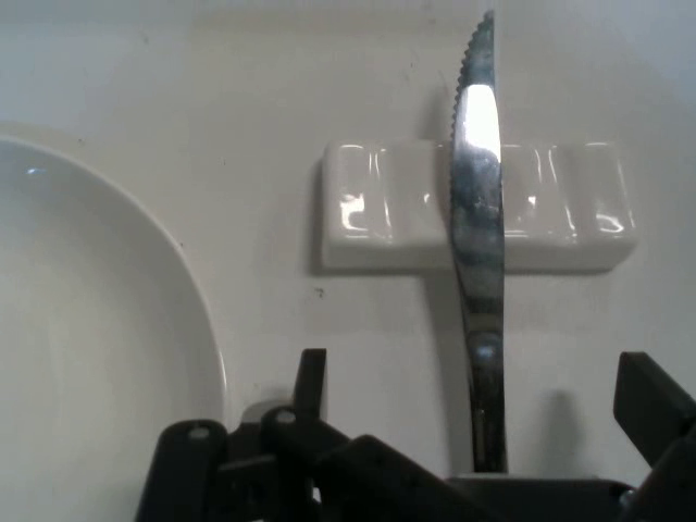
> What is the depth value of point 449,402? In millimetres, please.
Its depth is about 217 mm.
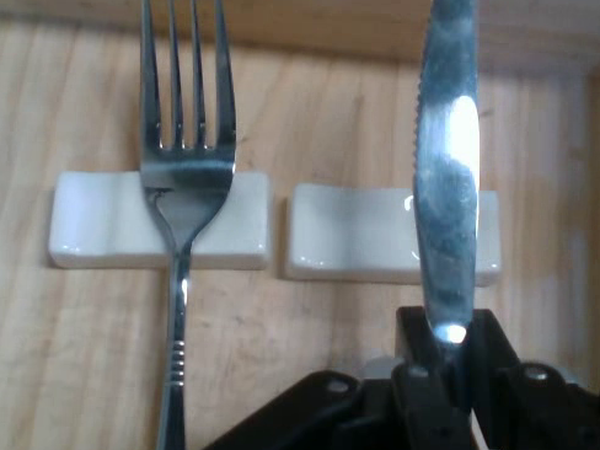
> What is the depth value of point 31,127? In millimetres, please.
Its depth is about 286 mm.
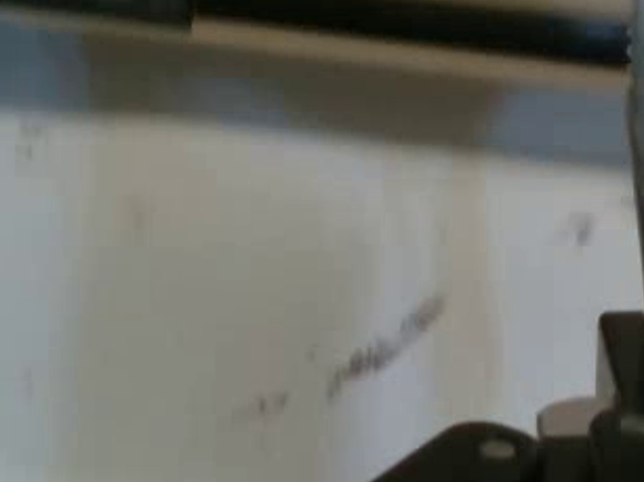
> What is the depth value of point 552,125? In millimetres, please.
Its depth is about 414 mm.
